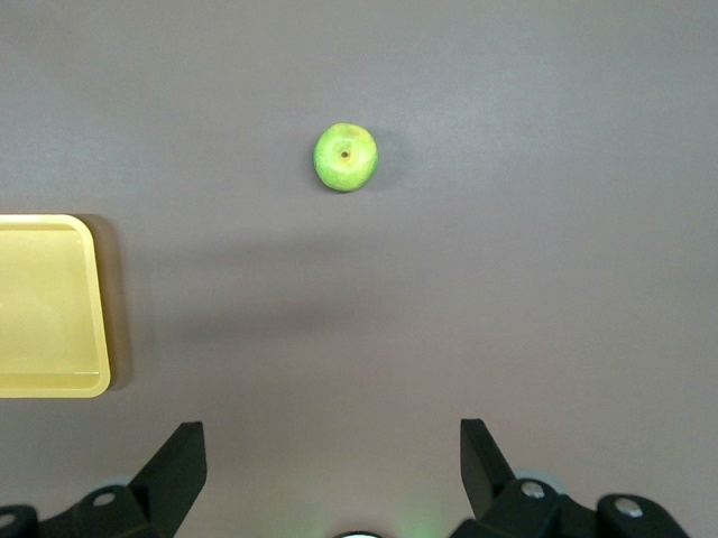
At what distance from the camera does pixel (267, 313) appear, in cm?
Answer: Somewhere near 62.2 centimetres.
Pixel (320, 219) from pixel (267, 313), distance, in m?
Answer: 0.156 metres
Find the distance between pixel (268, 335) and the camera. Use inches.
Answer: Depth: 24.8 inches.
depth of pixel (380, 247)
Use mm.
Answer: It's roughly 598 millimetres from the lens.
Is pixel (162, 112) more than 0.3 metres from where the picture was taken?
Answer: yes
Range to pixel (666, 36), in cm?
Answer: Somewhere near 53.4 centimetres.
